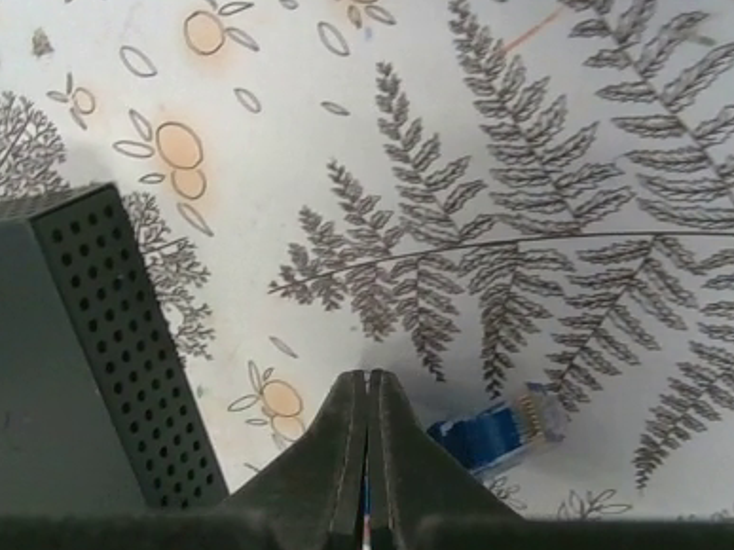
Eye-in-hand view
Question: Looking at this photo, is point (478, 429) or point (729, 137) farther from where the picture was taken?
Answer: point (478, 429)

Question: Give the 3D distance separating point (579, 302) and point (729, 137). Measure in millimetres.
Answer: 37 millimeters

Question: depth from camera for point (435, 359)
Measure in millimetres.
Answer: 148 millimeters

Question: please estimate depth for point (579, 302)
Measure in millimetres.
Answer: 131 millimeters

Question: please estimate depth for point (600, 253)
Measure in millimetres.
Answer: 126 millimeters

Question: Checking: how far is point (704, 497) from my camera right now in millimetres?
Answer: 136 millimeters

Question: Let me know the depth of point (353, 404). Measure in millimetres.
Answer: 121 millimeters

